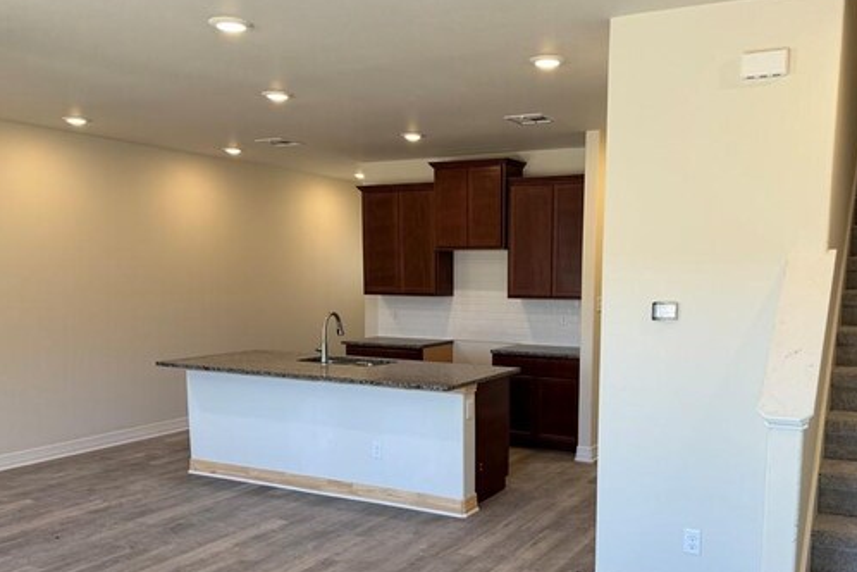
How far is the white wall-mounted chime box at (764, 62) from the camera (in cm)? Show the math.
Edges: (739, 67), (790, 61)
True size ≈ 19.3 cm
Apparent size = √((790 − 739)² + (67 − 61)²) = 51 px
Focal length ≈ 740 px
Depth = focal length × true size ÷ apparent size = 740 × 19.3 ÷ 51 = 280.0 cm
